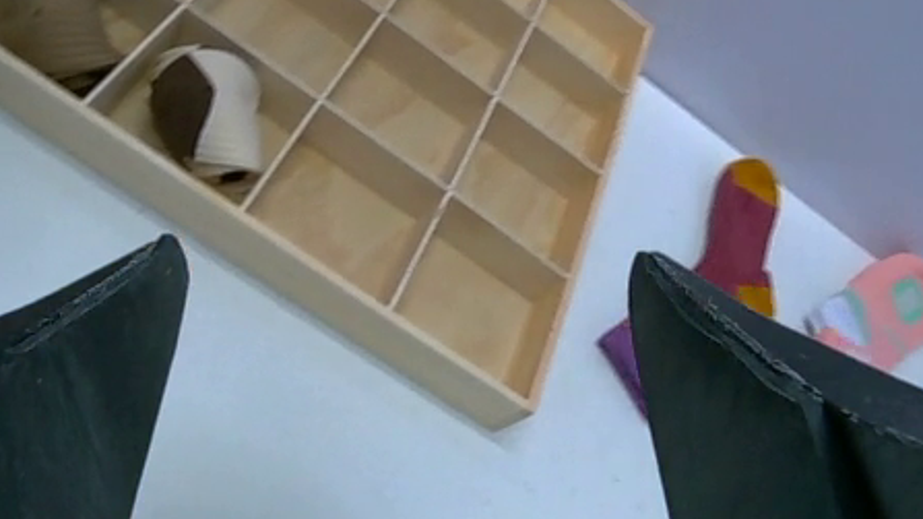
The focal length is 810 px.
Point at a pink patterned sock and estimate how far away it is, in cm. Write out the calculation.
Pixel: (884, 304)
Edges: (854, 278), (911, 354)
Span in pixels = √((911 − 854)² + (354 − 278)²) = 95 px
Real span ≈ 9.5 cm
Distance from the camera = focal length × real span / span in pixels = 810 × 9.5 / 95 = 81.0 cm
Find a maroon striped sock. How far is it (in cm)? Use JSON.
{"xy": [736, 230], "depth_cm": 76.8}
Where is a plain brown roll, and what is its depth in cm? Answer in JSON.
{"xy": [58, 9], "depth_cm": 47.6}
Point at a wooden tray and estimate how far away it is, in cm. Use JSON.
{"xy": [494, 391], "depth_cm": 51.3}
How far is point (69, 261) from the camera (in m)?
0.468
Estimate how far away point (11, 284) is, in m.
0.447
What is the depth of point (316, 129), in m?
0.572
